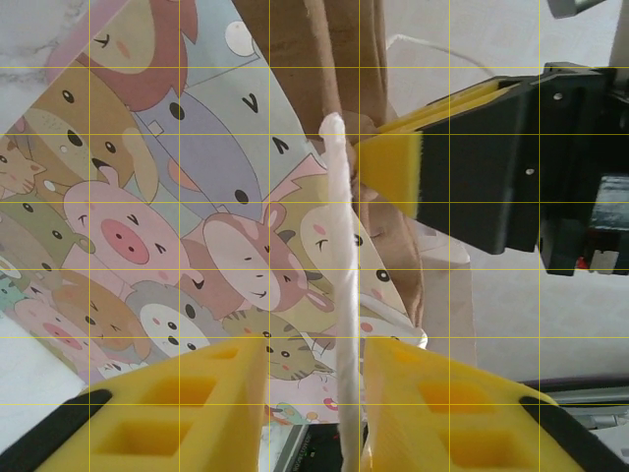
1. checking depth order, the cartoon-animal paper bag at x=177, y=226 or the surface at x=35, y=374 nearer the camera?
The cartoon-animal paper bag at x=177, y=226.
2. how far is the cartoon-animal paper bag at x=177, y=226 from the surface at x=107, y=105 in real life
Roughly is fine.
53 mm.
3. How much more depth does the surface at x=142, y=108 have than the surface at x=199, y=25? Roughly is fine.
24 mm.
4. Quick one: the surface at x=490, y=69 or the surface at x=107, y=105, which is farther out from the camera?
The surface at x=490, y=69.
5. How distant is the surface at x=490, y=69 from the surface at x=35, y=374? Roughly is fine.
548 mm.
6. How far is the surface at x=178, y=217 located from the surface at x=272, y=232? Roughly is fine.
42 mm.
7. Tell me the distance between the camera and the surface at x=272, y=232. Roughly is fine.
150 mm.
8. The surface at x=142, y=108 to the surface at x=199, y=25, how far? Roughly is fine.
40 mm.
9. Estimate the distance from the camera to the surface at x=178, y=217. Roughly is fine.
160 mm.
